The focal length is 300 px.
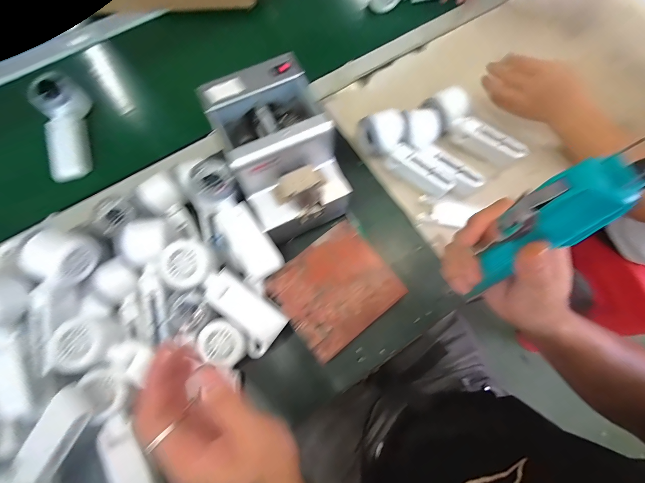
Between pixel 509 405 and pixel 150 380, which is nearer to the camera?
pixel 150 380

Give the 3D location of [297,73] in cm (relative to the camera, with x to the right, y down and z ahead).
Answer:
(-3.0, -20.5, 36.8)

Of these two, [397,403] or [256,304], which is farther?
[397,403]

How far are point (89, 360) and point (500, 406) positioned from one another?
0.559 metres

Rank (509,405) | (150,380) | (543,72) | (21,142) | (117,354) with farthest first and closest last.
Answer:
(21,142)
(509,405)
(543,72)
(117,354)
(150,380)

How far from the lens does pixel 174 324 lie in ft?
1.238

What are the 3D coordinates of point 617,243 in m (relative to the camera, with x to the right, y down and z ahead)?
(0.655, 0.003, 0.672)

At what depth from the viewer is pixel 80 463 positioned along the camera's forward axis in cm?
38.3

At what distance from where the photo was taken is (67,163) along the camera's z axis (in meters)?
0.481

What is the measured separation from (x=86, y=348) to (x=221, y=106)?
1.030 feet

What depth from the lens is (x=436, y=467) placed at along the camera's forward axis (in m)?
0.431

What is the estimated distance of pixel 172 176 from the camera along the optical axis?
42.6 cm

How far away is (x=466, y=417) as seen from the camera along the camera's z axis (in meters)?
0.459

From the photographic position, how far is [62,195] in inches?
29.92

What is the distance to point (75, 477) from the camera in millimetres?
373

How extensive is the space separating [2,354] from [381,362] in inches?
17.79

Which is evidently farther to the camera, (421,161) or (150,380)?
(421,161)

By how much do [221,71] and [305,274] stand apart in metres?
0.560

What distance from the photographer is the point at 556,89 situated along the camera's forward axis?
1.367ft

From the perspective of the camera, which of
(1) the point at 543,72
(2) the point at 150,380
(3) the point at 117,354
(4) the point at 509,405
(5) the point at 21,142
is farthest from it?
(5) the point at 21,142

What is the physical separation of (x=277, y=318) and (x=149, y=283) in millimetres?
168

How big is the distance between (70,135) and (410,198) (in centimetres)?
55.4

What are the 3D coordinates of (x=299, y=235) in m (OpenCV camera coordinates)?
(-0.035, -0.009, 0.464)
